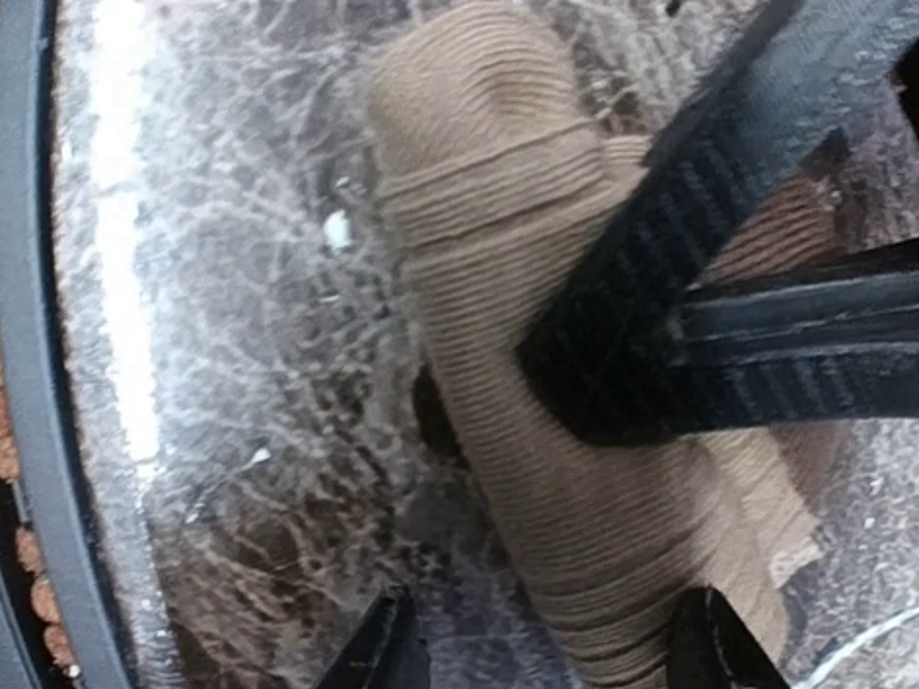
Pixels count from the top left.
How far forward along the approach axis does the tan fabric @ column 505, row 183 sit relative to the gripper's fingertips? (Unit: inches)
0.9 inches
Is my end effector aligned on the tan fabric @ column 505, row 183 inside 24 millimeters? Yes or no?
no
